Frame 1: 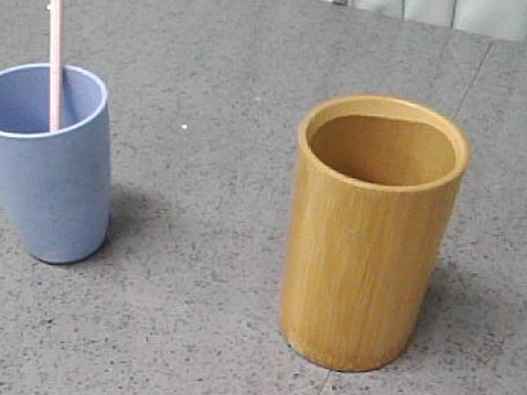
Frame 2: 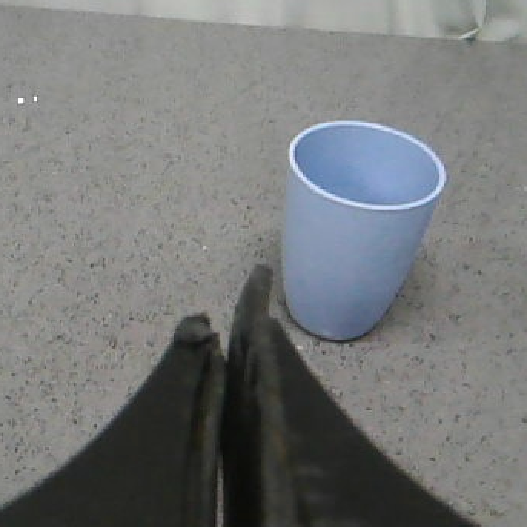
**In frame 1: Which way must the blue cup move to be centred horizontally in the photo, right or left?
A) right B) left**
A)

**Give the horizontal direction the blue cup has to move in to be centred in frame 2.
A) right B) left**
B)

